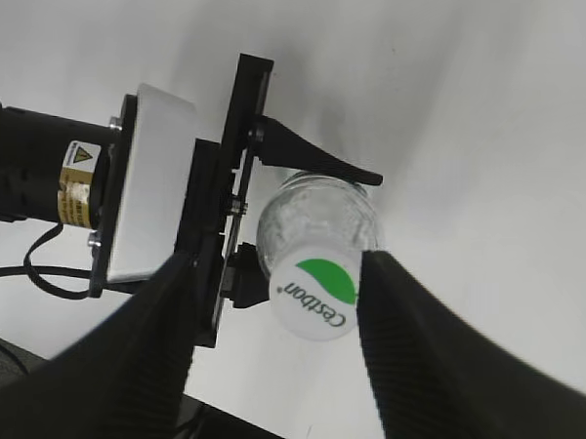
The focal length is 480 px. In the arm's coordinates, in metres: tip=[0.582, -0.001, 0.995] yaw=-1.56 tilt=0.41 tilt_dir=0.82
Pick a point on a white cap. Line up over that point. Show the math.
White cap: pixel (313, 282)
Going straight down, the gripper lands at: (311, 248)
Offset right in the picture ~ 0.002 m
Offset up in the picture ~ -0.011 m
Picture right, in the arm's axes = (cos(yaw), sin(yaw)) = (cos(-1.56), sin(-1.56)) = (0.011, -1.000)
Picture up, in the arm's axes = (-sin(yaw), cos(yaw)) = (1.000, 0.011)
Move = offset right * picture right + offset up * picture up = 0.002 * (0.011, -1.000) + (-0.011) * (1.000, 0.011) = (-0.011, -0.002) m
Goal = tip + move = (0.582, -0.001) + (-0.011, -0.002) = (0.571, -0.003) m
Distance to move = sqrt((-0.011)**2 + (-0.002)**2) = 0.011 m
Already lined up (within 0.02 m)? 0.011 < 0.02, so yes
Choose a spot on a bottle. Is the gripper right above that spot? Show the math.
Bottle: pixel (317, 223)
Going straight down, the gripper lands at: (311, 248)
Offset right in the picture ~ -0.009 m
Offset up in the picture ~ -0.004 m
Picture right, in the arm's axes = (cos(yaw), sin(yaw)) = (cos(-1.56), sin(-1.56)) = (0.011, -1.000)
Picture up, in the arm's axes = (-sin(yaw), cos(yaw)) = (1.000, 0.011)
Move = offset right * picture right + offset up * picture up = -0.009 * (0.011, -1.000) + (-0.004) * (1.000, 0.011) = (-0.004, 0.009) m
Goal = tip + move = (0.582, -0.001) + (-0.004, 0.009) = (0.578, 0.008) m
Distance to move = sqrt((-0.004)**2 + 0.009**2) = 0.010 m
Lined up (within 0.02 m)? 0.010 < 0.02, so yes
